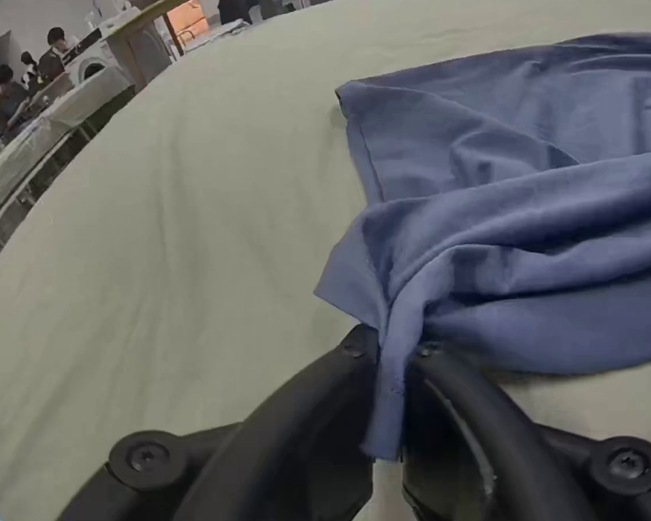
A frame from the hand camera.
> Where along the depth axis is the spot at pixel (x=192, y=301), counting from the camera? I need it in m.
About 0.205 metres
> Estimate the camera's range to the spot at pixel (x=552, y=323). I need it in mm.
About 103 millimetres
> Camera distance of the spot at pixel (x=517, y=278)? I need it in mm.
About 113 millimetres
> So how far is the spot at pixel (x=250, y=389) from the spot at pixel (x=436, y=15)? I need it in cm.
About 54.1 centimetres
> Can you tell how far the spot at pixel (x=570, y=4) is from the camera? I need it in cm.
About 29.9 centimetres
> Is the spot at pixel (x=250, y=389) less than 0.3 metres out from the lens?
Yes
